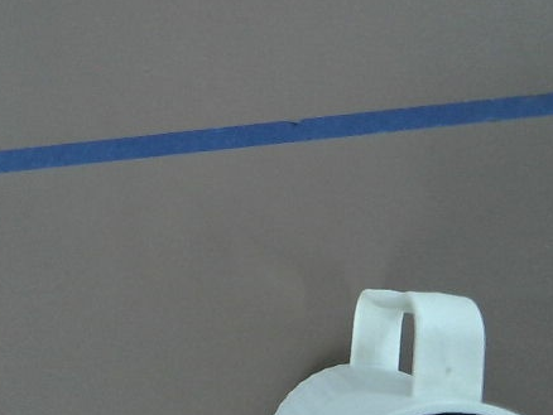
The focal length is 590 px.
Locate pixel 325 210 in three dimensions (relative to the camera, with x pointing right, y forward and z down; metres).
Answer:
(0.021, 0.256, 0.001)

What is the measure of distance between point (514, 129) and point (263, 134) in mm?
110

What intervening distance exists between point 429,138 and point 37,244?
17.7 cm

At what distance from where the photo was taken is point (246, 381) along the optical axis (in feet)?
0.799

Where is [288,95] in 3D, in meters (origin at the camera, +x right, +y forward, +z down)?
(0.005, 0.263, -0.049)

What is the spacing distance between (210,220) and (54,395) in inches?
3.90

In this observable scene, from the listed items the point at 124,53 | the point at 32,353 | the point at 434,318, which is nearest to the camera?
the point at 434,318

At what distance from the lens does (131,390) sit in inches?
9.48

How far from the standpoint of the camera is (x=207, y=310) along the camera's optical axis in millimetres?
247

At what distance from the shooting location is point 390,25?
0.885 feet

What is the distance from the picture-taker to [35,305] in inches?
9.63

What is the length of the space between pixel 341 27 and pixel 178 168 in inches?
3.79

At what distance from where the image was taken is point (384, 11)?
0.888 ft

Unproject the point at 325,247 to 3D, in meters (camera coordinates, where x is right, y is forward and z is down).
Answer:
(0.021, 0.253, 0.017)

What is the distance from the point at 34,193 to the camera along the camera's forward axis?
252mm

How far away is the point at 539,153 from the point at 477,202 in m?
0.035

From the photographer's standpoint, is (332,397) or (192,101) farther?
(192,101)

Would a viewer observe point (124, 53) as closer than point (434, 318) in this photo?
No

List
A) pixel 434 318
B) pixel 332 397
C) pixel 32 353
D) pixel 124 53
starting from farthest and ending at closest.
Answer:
pixel 124 53, pixel 32 353, pixel 332 397, pixel 434 318

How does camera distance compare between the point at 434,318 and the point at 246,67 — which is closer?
the point at 434,318

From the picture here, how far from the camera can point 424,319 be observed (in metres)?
0.176

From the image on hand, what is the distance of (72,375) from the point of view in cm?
24.1

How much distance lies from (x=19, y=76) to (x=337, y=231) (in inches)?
6.18
